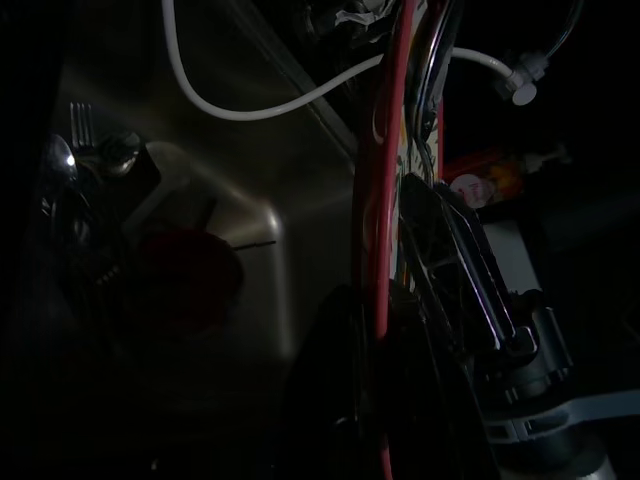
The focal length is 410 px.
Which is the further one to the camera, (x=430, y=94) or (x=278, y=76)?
(x=278, y=76)

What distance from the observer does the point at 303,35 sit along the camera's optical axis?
0.459 metres

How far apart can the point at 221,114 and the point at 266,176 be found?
0.569 feet

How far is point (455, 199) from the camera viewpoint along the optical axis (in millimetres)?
158

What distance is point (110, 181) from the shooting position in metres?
0.416

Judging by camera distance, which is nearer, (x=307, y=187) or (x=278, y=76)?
(x=278, y=76)

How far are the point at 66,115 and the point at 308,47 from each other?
26.7 centimetres

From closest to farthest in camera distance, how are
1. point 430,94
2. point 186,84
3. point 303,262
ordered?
point 430,94
point 186,84
point 303,262

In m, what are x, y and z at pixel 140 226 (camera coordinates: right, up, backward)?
(-0.200, 0.016, -0.438)

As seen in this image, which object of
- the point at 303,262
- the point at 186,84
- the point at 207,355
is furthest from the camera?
the point at 303,262

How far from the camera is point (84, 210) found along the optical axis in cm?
38.4

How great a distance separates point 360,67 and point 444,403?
1.504 ft

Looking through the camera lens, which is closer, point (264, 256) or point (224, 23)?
point (224, 23)

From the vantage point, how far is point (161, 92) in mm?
424

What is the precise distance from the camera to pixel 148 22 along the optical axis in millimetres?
347

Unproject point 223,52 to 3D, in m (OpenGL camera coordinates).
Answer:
(-0.102, 0.189, -0.404)

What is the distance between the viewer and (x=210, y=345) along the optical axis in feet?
1.644

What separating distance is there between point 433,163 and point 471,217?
0.087 feet

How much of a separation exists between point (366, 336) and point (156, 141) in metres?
0.464

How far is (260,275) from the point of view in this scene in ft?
2.055

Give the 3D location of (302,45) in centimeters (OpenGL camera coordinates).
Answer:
(-2.6, 22.5, -46.4)

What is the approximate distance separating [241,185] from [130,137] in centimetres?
19.1

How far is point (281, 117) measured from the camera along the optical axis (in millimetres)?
499
